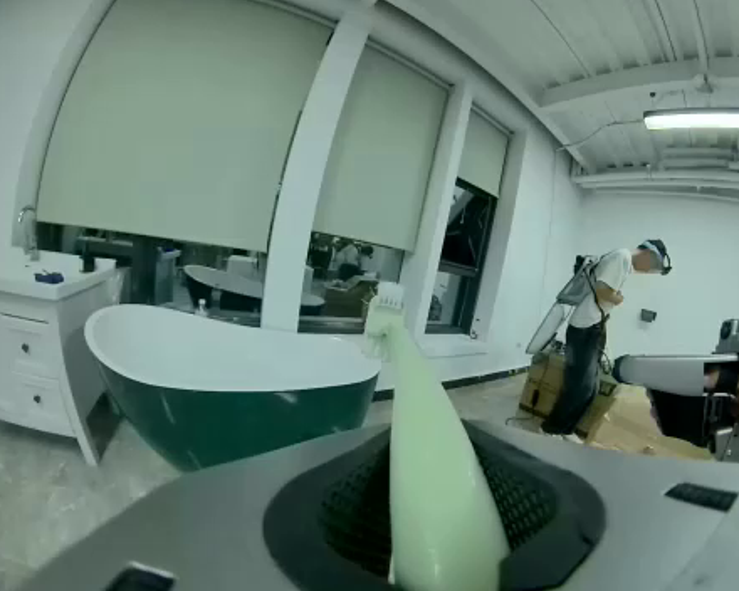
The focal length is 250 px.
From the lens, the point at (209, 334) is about 1266 mm away.
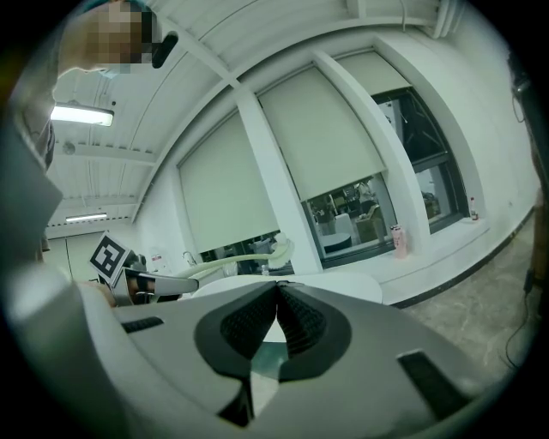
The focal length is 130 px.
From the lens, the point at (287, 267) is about 1454 mm away.
